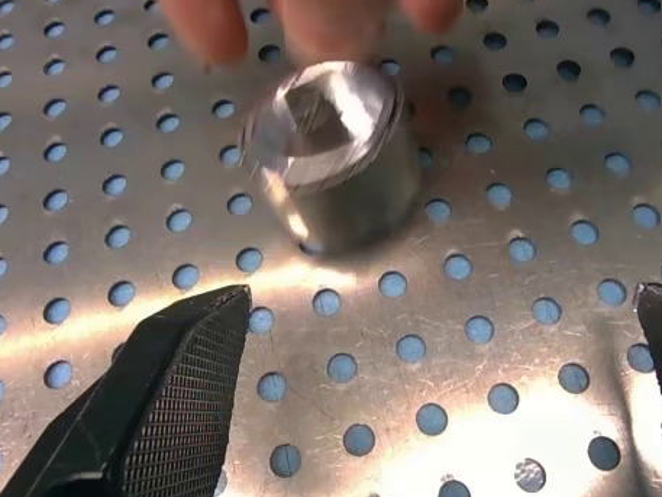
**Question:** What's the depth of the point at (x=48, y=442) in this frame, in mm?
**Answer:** 65 mm.

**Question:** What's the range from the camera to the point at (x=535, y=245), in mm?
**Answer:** 140 mm.

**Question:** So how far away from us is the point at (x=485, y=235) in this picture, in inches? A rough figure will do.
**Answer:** 6 in.

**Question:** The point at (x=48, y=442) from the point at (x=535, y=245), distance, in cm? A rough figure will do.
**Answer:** 11 cm.

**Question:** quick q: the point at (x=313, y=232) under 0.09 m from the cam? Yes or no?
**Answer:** No.

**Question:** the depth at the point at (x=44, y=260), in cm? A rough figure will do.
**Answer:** 16 cm.

